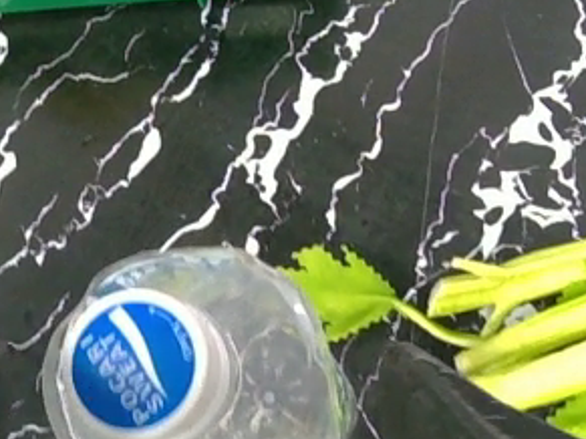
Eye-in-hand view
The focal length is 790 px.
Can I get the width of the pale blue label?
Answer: Approximately 2.3 cm.
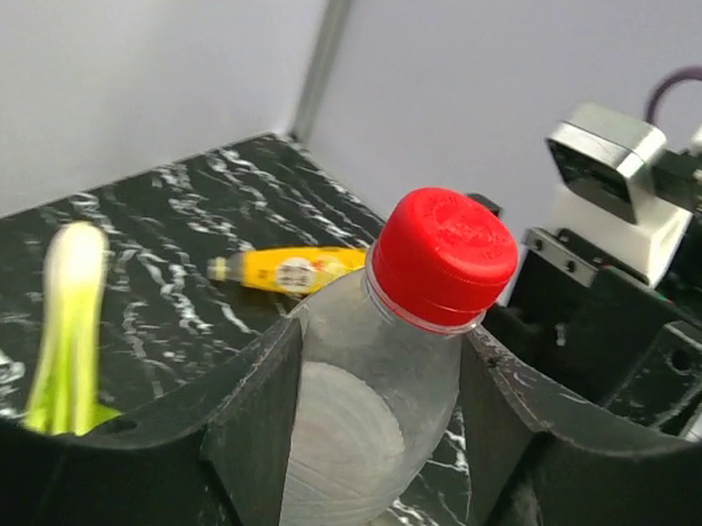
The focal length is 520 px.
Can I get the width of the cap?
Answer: Approximately 3.0 cm.
